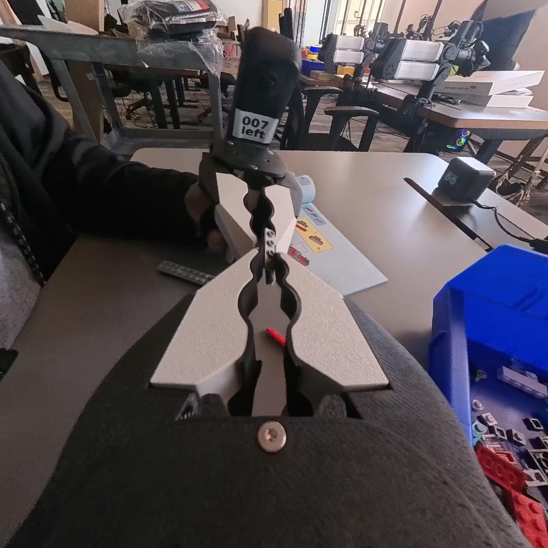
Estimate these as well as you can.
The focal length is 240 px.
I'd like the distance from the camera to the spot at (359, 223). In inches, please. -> 15.2 in
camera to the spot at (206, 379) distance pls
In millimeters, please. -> 65 mm
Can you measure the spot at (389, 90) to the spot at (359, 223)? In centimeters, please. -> 142.0 cm
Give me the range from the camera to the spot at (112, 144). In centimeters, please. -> 191.6 cm
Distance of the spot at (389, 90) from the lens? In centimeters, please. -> 132.5 cm
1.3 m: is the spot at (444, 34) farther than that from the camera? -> yes
